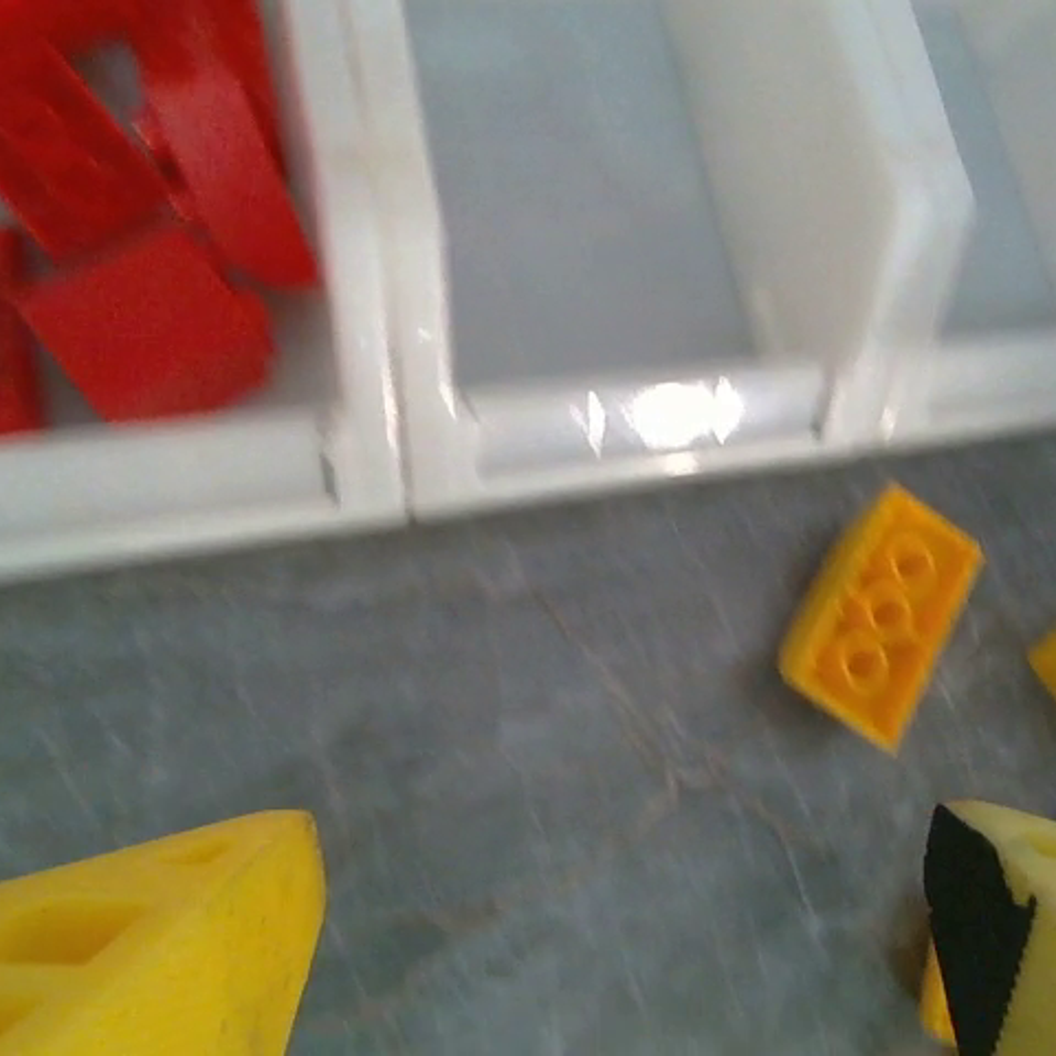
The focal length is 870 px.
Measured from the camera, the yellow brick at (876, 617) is 23.3 cm away.
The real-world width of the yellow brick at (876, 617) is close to 3.7 cm.
